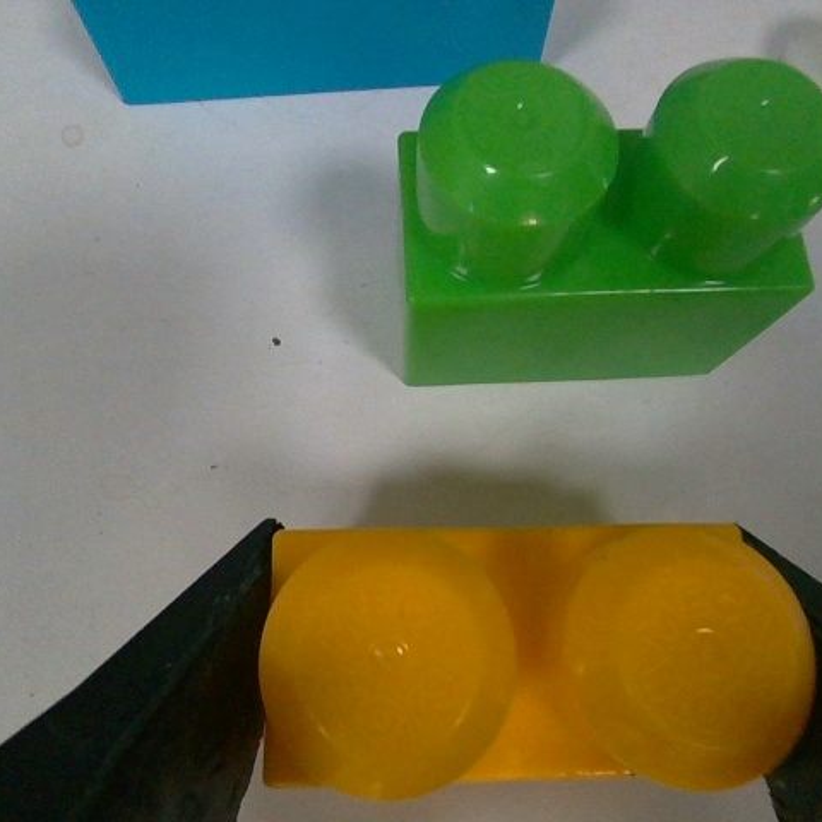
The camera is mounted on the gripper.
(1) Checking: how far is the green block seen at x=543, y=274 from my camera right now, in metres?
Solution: 0.099 metres
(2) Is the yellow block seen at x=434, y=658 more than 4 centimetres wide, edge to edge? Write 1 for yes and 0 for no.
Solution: 0
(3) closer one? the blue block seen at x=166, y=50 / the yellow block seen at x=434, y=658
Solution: The yellow block
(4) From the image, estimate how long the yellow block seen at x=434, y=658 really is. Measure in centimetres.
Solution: 5.6 centimetres
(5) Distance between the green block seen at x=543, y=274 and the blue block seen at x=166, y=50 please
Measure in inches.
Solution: 3.9 inches
